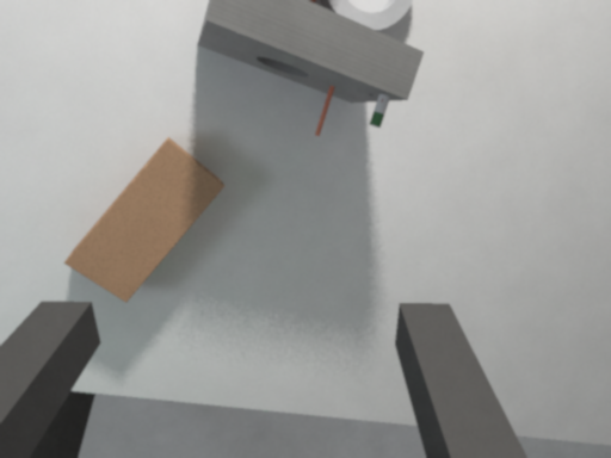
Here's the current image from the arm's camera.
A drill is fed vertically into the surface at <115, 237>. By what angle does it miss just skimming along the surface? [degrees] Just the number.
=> 90
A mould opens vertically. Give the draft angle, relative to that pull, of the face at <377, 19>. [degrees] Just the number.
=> 90
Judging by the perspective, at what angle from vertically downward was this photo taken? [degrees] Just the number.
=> 21
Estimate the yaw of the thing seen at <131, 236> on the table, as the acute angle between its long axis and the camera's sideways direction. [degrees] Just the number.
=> 48
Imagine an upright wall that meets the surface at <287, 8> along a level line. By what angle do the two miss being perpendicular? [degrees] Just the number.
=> 0
